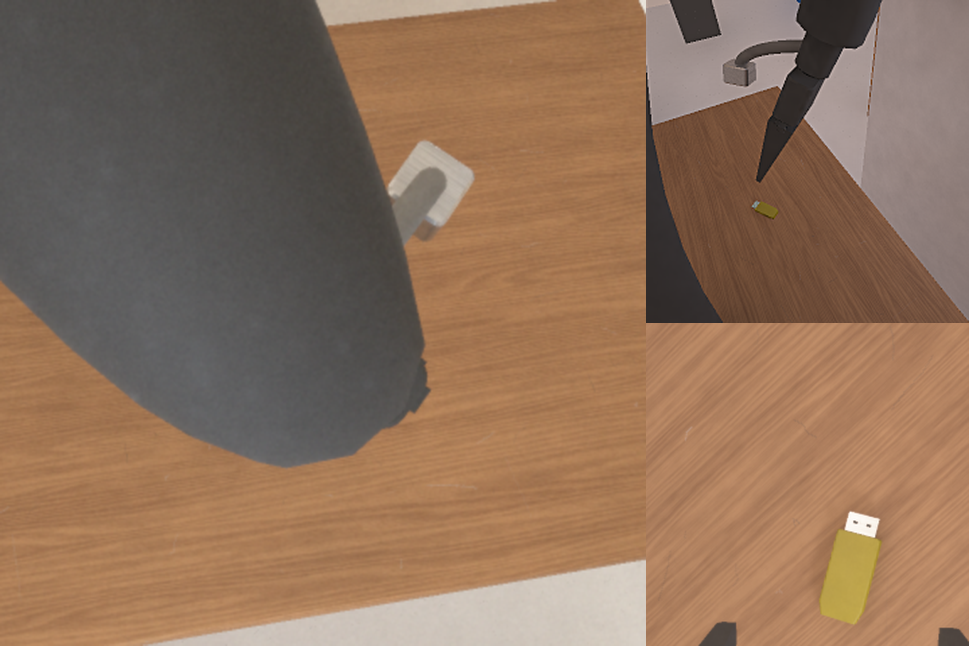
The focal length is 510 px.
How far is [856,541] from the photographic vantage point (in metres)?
0.227

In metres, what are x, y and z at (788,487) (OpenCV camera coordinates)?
(-0.009, 0.001, 0.247)

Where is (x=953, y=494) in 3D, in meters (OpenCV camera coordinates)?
(0.066, 0.004, 0.227)

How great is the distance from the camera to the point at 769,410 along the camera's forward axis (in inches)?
10.01

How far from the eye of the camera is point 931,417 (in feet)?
0.767

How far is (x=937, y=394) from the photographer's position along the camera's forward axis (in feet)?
0.769

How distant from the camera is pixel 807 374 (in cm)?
25.2

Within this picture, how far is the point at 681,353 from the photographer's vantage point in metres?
0.271

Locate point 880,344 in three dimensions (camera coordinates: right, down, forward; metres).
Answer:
(0.035, -0.067, 0.244)

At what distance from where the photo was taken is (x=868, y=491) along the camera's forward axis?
237 mm

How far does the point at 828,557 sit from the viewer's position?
0.778 feet

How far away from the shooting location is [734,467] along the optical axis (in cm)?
25.5
